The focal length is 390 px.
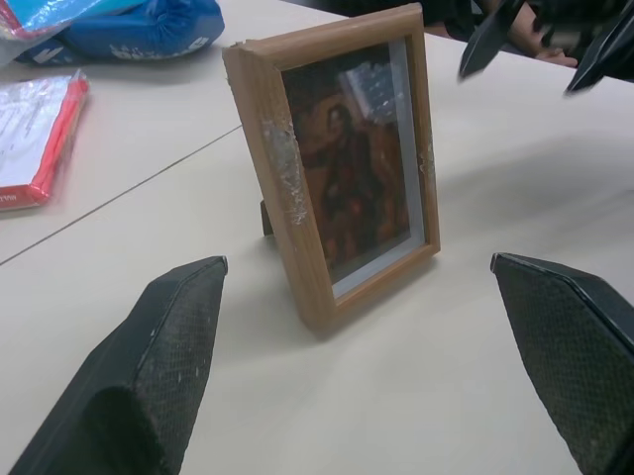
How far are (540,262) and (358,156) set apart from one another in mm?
145

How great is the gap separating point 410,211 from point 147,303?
202 millimetres

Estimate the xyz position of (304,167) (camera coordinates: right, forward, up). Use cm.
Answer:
(-0.6, 20.1, 3.7)

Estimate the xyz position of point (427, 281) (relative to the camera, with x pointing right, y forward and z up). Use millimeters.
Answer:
(73, 260, -28)

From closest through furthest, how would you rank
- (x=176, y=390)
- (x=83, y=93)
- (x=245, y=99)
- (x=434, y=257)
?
(x=176, y=390) → (x=245, y=99) → (x=434, y=257) → (x=83, y=93)

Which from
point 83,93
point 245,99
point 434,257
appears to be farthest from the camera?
point 83,93

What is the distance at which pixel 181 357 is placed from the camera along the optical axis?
0.070 meters

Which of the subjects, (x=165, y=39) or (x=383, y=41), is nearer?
(x=383, y=41)

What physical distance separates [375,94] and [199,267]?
16.2 centimetres

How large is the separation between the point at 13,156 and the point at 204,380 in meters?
0.363

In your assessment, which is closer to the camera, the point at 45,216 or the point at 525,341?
the point at 525,341

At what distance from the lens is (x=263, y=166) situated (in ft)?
0.629

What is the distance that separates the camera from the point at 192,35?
44.5 cm

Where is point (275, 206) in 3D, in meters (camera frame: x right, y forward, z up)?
(-0.021, 0.199, 0.017)

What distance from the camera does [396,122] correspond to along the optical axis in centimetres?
22.5

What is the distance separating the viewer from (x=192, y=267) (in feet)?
0.284

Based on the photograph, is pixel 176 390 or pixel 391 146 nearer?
pixel 176 390

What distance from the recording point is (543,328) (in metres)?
0.080

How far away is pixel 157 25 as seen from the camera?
17.28 inches

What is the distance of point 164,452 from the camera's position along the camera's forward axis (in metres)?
0.063

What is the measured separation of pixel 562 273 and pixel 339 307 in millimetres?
160

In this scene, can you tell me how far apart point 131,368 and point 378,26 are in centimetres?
19.6

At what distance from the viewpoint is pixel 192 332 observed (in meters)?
0.076
